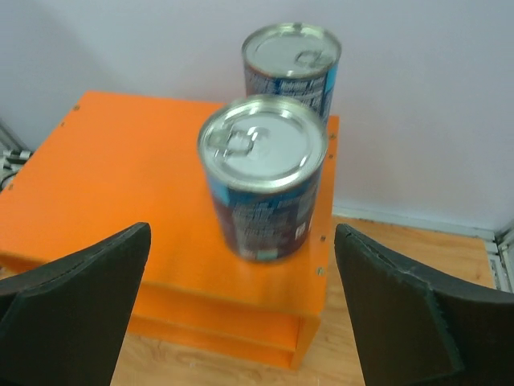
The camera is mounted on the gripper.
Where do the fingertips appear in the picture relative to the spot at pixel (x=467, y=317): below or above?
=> Above.
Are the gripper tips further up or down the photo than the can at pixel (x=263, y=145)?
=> Down.
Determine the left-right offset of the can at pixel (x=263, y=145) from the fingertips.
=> 0.012 m right.
